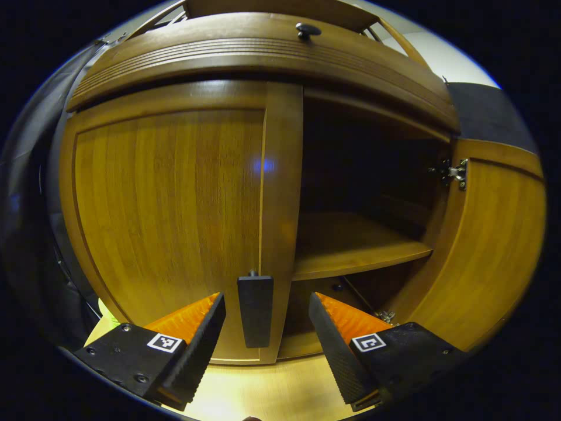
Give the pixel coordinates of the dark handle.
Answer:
(255, 309)

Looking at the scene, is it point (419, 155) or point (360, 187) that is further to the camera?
point (360, 187)

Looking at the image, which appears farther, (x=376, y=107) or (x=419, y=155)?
(x=419, y=155)

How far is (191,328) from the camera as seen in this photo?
0.079m

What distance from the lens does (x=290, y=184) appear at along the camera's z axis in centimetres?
15.4

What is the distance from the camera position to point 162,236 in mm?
145

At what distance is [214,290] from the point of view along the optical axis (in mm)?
174

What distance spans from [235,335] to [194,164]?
0.250 metres

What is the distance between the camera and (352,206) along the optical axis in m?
0.461

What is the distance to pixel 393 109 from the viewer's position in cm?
15.1

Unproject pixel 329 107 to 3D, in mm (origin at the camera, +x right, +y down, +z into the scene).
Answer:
(54, -122, 163)

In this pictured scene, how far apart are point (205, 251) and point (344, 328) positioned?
0.136 meters

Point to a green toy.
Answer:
(106, 307)

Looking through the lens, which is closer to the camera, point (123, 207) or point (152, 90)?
point (152, 90)

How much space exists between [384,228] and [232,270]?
29.0cm

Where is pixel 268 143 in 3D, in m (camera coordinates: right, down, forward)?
(-0.009, -0.061, 0.142)

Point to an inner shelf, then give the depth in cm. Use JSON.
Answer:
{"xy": [356, 245], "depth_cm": 24.5}

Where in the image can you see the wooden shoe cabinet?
(257,52)

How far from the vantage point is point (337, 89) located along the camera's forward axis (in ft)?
0.442

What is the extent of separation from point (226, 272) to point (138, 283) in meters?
0.111

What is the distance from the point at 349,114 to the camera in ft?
0.592
